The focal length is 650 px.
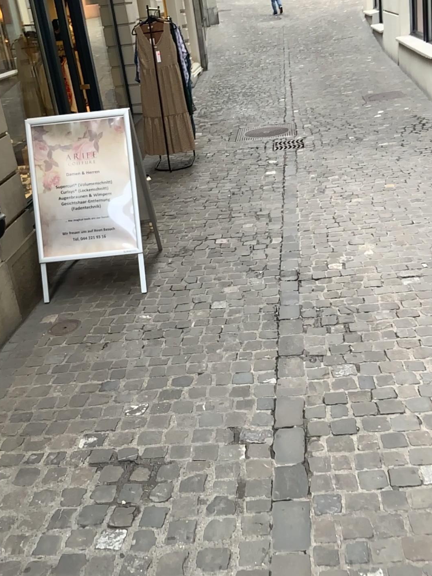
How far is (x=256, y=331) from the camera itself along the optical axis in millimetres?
3393

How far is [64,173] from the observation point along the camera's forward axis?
4.09 m

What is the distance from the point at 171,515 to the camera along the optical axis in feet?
7.34

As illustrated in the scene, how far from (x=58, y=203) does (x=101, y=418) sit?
1753 mm

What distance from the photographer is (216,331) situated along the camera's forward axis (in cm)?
345

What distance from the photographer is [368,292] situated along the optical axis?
3629mm

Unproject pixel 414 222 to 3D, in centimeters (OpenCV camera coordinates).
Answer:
(141, -47, 456)

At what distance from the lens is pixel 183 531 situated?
85.2 inches

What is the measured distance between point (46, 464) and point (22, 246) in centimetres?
178

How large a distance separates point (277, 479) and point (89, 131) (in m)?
2.60

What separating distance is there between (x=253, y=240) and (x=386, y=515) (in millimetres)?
2806

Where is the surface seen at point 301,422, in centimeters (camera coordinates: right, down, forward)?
(34, 53, 262)

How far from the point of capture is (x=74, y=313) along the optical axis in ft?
12.8

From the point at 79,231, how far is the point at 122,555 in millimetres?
2391

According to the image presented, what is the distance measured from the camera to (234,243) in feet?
15.3

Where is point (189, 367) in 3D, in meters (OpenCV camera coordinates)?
(-0.13, 0.38, 3.14)

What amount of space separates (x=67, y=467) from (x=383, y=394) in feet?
4.23

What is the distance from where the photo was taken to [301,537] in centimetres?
207
